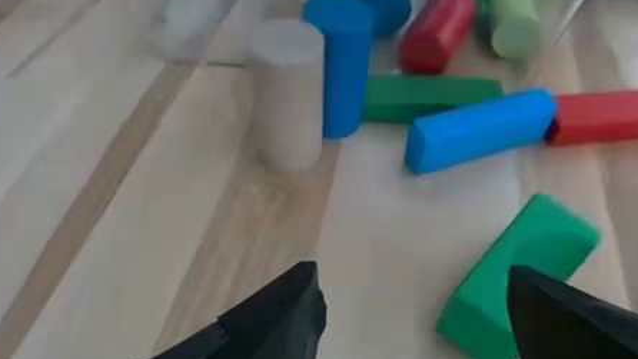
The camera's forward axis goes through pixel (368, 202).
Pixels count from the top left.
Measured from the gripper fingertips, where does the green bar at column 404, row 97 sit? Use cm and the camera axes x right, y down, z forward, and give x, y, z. 0.4, -7.1, 12.3
